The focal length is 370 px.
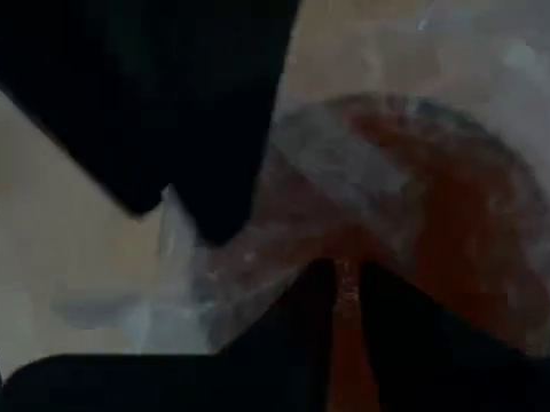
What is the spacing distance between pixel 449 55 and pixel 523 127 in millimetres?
48

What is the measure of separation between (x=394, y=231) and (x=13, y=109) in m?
0.221

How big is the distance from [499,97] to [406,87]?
0.043 m

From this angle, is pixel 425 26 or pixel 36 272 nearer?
pixel 425 26

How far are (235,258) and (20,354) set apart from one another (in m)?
0.159

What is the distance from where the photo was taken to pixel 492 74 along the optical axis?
164 mm

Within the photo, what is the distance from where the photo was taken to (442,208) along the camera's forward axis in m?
0.164

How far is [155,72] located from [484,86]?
16.5cm

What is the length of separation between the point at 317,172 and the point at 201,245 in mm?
77

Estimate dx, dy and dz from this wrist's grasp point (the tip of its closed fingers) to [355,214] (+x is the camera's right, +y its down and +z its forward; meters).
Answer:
(0.018, -0.015, 0.067)

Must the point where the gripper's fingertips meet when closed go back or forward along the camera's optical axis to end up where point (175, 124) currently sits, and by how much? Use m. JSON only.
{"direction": "back", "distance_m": 0.049}

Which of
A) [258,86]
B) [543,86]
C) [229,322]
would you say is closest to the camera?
[258,86]

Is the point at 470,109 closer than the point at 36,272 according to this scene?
Yes

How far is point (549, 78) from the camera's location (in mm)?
159

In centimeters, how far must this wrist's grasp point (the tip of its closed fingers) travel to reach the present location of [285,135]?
9.3

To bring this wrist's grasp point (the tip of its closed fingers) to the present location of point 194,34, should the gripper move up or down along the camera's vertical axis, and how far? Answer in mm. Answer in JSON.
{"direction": "up", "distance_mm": 43}

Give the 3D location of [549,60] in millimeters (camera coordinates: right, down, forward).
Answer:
(125, -67, 158)

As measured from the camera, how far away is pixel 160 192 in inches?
3.98

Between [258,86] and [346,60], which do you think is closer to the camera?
[258,86]

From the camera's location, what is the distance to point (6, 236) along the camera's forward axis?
9.26 inches

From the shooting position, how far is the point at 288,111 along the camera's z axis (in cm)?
18.7

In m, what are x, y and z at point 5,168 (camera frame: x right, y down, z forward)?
(-0.156, -0.022, 0.229)

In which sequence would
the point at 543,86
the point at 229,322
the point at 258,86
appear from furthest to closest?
the point at 229,322 > the point at 543,86 > the point at 258,86

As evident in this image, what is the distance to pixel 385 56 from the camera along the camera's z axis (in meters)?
0.174

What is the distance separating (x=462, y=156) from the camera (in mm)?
161

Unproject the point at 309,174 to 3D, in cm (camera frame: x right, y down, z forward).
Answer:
(1.7, -1.5, 17.9)

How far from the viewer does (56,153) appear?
0.221 meters
